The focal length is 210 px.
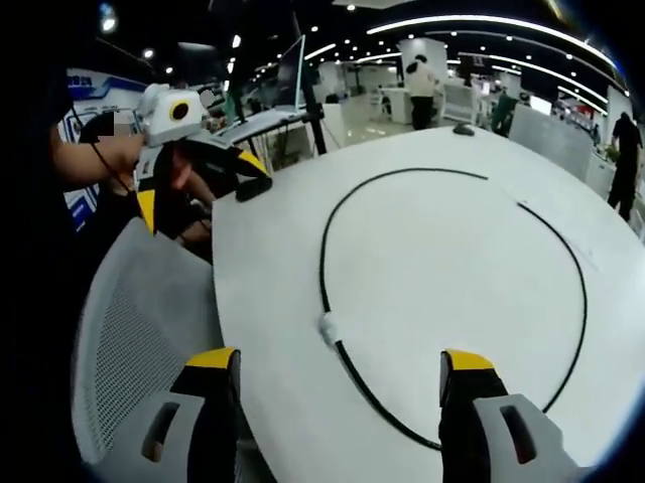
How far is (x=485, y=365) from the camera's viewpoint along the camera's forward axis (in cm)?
6.5

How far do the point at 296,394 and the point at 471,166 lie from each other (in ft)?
2.017

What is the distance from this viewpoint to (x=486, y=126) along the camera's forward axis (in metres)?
2.017

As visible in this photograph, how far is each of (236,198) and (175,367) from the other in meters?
0.406

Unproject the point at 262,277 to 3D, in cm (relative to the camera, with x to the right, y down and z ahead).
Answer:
(-9.9, 3.9, 29.4)

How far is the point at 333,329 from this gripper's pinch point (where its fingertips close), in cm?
9.8

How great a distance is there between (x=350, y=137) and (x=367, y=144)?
3.001m

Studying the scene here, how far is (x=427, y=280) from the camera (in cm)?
24.4

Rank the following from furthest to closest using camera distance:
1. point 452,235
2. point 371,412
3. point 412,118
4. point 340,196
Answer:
point 412,118, point 340,196, point 452,235, point 371,412

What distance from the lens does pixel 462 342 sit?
178mm

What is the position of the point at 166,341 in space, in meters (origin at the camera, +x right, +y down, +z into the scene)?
(-0.204, 0.113, 0.186)

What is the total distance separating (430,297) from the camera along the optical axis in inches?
8.92

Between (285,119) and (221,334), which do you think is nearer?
(221,334)

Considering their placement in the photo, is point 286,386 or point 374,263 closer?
point 286,386

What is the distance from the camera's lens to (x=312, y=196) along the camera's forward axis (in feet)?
1.421

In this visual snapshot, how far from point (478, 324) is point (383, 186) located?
0.322 m

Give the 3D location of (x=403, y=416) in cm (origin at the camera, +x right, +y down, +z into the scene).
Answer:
(6.5, 15.0, 14.1)

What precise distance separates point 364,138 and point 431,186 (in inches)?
123.34

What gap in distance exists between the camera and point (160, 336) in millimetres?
183

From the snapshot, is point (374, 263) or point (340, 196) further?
point (340, 196)

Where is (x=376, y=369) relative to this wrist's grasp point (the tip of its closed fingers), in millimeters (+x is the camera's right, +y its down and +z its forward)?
(39, 55, 55)

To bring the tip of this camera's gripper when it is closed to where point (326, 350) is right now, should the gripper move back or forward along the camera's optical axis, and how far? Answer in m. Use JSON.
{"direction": "forward", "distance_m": 0.079}

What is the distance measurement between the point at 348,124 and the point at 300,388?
461.5 cm

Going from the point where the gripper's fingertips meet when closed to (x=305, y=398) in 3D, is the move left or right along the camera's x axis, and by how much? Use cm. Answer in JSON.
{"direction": "left", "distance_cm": 2.9}

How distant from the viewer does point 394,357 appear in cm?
18.6

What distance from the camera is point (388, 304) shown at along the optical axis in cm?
23.1

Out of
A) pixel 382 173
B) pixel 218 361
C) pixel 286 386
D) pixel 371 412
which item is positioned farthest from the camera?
pixel 382 173
